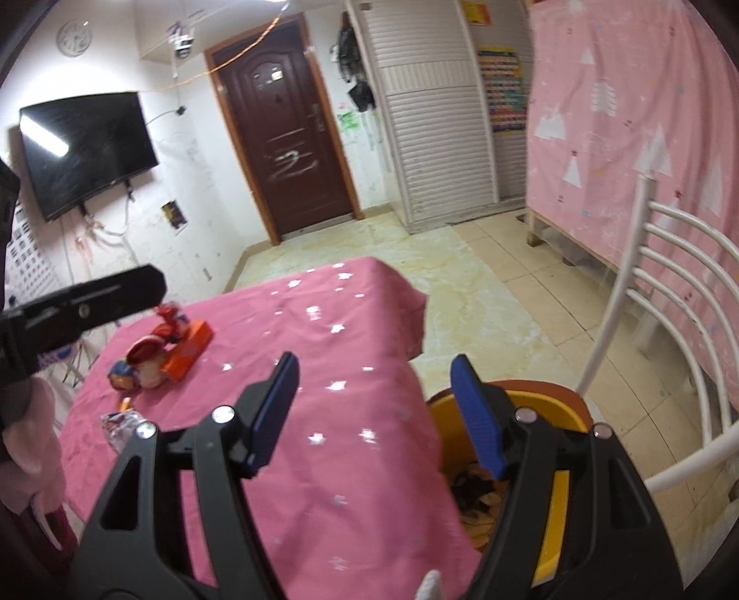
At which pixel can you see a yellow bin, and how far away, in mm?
(561,499), 213 mm

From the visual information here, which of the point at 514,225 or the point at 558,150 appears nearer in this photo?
the point at 558,150

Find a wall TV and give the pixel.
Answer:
[88, 153]

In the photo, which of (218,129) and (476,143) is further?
(218,129)

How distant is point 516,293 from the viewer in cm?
130.9

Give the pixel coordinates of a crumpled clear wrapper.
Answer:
(120, 425)

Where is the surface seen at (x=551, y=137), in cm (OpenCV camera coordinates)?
(89.2, -77.4, 107.1)

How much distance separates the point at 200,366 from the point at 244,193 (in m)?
2.401

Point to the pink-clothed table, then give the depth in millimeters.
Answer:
[324,369], 245 millimeters

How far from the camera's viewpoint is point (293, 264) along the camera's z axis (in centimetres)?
216.4

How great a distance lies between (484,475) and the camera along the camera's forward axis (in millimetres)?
371

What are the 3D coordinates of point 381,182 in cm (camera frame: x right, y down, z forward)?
(6.1, -97.2, 241.2)

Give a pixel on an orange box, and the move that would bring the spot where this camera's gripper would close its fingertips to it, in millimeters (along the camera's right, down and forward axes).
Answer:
(190, 353), offset (-227, 40, 160)

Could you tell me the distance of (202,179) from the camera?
1903 millimetres

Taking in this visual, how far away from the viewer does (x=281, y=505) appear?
0.146m

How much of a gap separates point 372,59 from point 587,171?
1386mm

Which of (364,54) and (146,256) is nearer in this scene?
(146,256)

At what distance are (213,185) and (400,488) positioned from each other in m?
2.637

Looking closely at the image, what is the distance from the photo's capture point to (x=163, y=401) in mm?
245

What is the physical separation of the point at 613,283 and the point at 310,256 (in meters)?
2.045

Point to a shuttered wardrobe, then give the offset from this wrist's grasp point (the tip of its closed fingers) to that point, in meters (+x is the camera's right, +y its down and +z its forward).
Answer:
(434, 116), offset (0.398, -1.193, 1.467)

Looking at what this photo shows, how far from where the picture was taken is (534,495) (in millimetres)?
45

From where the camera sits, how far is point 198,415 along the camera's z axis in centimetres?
22.4
